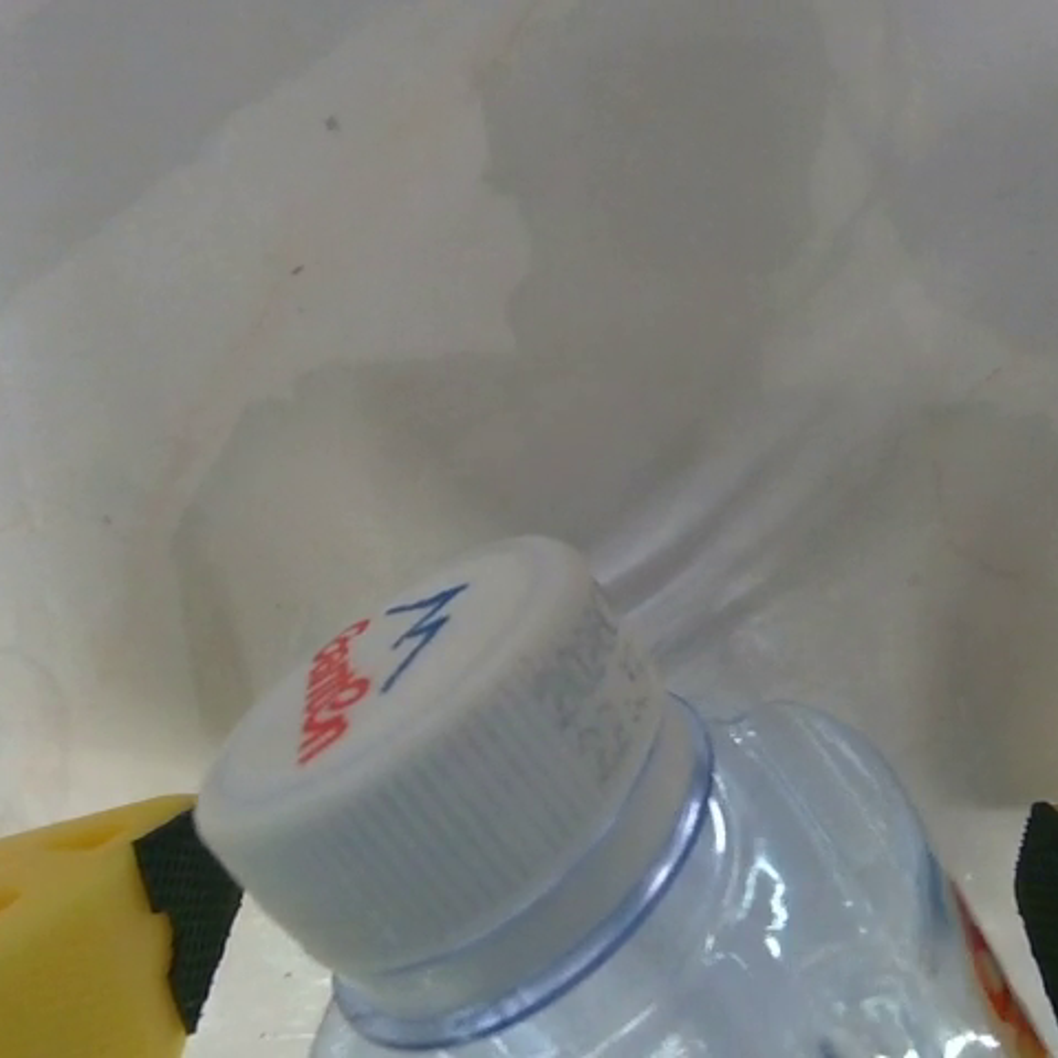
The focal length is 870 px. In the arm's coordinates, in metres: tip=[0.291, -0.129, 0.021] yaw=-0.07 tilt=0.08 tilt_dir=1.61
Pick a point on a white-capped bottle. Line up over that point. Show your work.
White-capped bottle: at (435, 750)
Spot straight below the gripper: (629, 838)
Gap right in the picture ≈ -0.016 m
Gap up in the picture ≈ 0.024 m
Picture right, in the arm's axes = (cos(yaw), sin(yaw)) = (cos(-0.07), sin(-0.07)) = (0.998, -0.070)
Picture up, in the arm's axes = (-sin(yaw), cos(yaw)) = (0.070, 0.998)
Move = gap right × picture right + gap up × picture up = -0.016 × (0.998, -0.070) + 0.024 × (0.070, 0.998) = (-0.014, 0.025) m
Goal = tip + move = (0.291, -0.129) + (-0.014, 0.025) = (0.277, -0.104) m
Length of the move = √((-0.014)² + 0.025²) = 0.029 m
Lined up already (within 0.02 m)? 0.029 ≥ 0.02, so no
